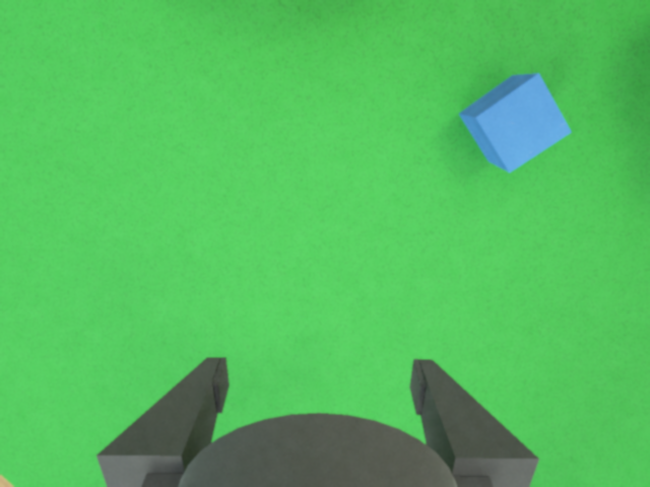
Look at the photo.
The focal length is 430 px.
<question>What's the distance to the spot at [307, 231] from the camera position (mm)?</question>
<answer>Depth: 256 mm.</answer>
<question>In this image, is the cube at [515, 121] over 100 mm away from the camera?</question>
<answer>yes</answer>
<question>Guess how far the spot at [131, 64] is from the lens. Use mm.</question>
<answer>227 mm or so.</answer>
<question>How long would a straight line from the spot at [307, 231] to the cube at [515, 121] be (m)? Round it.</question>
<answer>Close to 0.12 m.</answer>
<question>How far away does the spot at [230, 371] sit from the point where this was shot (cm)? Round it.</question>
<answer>Roughly 29 cm from the viewpoint.</answer>
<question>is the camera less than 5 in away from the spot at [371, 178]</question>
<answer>no</answer>
